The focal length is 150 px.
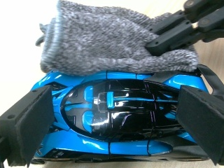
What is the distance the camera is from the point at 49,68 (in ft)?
0.346

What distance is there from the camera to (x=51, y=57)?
0.097 m

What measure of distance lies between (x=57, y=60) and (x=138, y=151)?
0.078 meters

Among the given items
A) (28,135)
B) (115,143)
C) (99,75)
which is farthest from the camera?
(99,75)

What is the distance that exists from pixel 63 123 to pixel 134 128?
4.5cm

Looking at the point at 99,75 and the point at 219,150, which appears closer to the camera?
the point at 219,150

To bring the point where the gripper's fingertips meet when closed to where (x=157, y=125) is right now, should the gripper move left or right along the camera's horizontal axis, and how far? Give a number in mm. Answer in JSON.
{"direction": "right", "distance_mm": 28}

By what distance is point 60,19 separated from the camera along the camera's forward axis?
0.321 ft

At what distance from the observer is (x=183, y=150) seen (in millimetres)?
98

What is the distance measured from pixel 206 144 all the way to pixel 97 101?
62 mm

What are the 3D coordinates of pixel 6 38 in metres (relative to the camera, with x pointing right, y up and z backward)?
(-0.112, 0.048, -0.153)

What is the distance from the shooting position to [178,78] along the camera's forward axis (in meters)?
0.123

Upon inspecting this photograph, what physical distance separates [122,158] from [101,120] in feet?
0.092

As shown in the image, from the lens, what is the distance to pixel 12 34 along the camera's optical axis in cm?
15.7

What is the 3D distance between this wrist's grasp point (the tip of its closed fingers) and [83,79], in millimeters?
25

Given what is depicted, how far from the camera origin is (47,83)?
0.112 meters

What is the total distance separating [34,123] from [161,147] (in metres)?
0.076

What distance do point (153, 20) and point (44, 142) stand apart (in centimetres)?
14.0

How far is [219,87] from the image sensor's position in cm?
11.9

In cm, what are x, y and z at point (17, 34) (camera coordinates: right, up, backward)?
(-10.4, 5.4, -15.9)

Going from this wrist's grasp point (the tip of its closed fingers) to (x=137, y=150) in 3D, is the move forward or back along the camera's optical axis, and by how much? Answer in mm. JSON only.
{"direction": "back", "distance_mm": 18}

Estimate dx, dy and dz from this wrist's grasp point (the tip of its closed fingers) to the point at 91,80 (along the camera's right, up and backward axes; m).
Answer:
(-0.016, 0.010, -0.001)

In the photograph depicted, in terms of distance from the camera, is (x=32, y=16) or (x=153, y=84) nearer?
(x=153, y=84)

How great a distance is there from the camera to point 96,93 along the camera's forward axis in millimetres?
106

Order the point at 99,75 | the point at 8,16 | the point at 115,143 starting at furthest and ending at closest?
the point at 8,16
the point at 99,75
the point at 115,143

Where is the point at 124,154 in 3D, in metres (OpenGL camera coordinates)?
(0.008, -0.043, -0.094)

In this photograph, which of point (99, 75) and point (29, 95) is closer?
point (29, 95)
